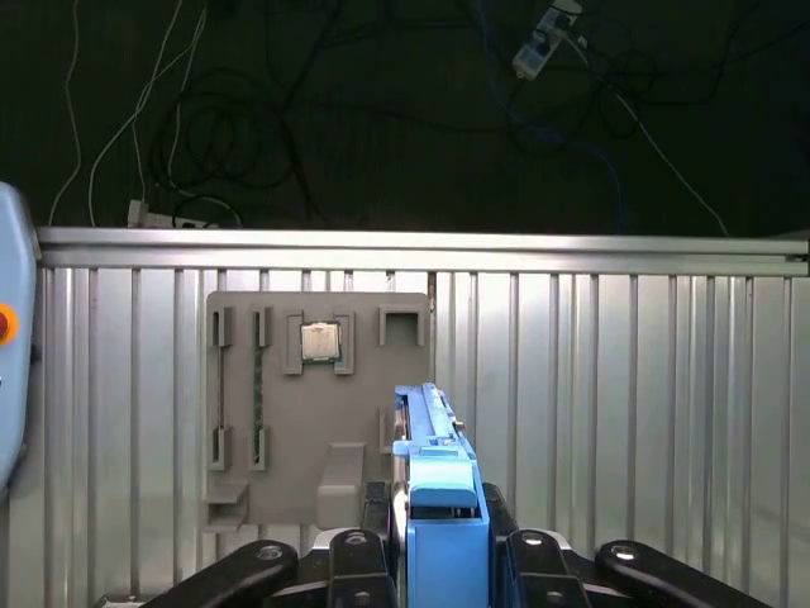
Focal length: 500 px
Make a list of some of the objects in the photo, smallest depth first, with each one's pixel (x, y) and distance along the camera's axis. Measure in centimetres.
silver computer chip: [320, 341]; 45.3 cm
white power strip: [138, 214]; 123.9 cm
white power strip: [552, 28]; 129.8 cm

